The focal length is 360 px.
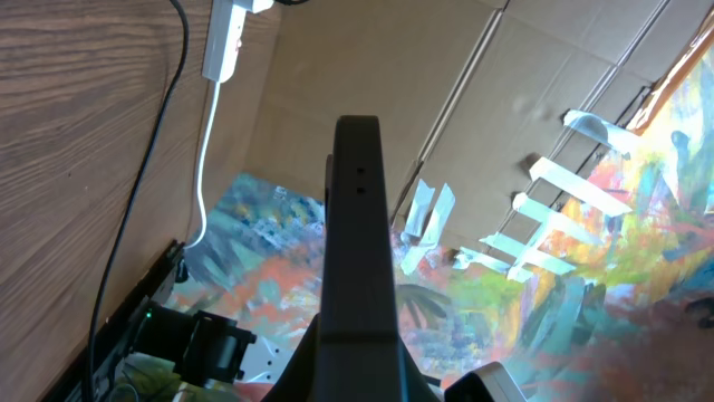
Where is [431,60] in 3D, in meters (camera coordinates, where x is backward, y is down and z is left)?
(-0.832, -0.323, -0.168)

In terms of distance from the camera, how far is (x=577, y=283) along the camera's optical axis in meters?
1.151

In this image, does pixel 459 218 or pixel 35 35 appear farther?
pixel 459 218

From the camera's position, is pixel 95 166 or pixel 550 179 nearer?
pixel 95 166

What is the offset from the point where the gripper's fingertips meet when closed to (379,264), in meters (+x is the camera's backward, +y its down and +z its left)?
(0.014, -0.020, -0.006)

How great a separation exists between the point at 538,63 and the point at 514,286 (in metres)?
0.689

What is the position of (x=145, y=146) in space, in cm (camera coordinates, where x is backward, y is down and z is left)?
(-38.8, -5.9, 22.9)

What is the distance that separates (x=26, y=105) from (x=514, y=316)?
133.9 cm

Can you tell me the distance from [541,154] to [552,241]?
0.297 m

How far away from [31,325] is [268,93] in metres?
0.688

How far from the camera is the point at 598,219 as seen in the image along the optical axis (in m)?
1.027

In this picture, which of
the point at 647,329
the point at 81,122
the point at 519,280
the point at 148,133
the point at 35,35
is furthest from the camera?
the point at 647,329

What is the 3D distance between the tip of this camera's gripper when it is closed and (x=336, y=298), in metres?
0.025

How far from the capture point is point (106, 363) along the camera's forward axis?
16.41 inches

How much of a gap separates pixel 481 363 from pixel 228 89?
4.266 ft

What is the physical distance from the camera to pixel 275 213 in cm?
104.5

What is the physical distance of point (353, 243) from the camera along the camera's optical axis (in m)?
0.085

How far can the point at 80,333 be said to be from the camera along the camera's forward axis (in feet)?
1.288

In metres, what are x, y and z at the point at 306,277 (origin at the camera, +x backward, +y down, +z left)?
(-1.154, 0.241, 0.165)

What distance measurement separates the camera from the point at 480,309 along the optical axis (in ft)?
4.021

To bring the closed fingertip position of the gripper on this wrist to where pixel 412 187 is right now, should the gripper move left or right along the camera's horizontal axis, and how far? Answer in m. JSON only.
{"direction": "right", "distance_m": 0.149}

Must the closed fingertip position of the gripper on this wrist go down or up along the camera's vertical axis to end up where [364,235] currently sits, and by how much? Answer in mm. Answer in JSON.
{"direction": "up", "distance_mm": 26}

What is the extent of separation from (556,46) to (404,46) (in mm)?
340

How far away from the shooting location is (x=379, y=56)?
0.831 m

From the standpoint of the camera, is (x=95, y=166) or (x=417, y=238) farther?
(x=417, y=238)

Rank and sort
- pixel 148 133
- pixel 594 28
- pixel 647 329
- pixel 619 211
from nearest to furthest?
pixel 148 133, pixel 594 28, pixel 619 211, pixel 647 329

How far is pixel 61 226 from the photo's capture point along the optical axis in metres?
0.295
